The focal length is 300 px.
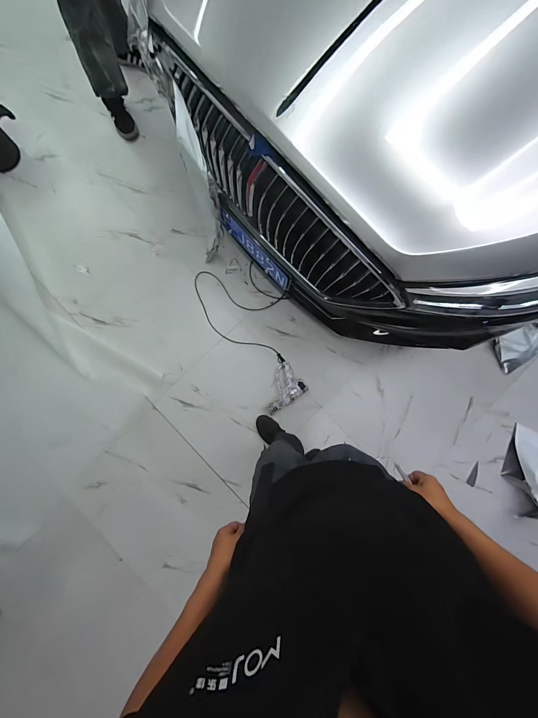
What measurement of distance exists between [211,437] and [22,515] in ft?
3.40

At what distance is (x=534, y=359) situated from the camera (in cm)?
162.5

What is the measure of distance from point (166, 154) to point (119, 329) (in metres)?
1.00

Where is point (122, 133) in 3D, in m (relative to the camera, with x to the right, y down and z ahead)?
(-0.798, -1.226, 1.609)

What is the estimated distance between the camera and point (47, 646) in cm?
139.9

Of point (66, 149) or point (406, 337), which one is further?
point (66, 149)

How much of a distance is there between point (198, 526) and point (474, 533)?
1.29 metres

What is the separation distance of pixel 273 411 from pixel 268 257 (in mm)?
748

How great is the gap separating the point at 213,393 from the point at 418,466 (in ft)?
3.72

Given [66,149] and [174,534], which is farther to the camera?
[66,149]

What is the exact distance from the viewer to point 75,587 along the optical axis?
4.718ft

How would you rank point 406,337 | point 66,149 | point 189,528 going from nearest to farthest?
1. point 406,337
2. point 189,528
3. point 66,149

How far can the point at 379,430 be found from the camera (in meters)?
1.55

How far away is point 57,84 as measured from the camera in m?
1.60

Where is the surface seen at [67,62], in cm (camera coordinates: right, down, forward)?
(-110.7, -162.8, 162.8)

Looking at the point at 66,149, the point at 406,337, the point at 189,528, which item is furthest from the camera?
the point at 66,149

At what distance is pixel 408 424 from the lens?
1569 mm

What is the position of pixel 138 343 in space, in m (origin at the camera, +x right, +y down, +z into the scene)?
(-0.662, -0.077, 1.503)

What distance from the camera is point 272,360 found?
1538 millimetres

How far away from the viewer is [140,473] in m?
1.49

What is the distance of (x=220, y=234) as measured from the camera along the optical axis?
134.1cm

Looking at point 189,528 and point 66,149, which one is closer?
point 189,528

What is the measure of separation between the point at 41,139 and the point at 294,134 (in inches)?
57.58
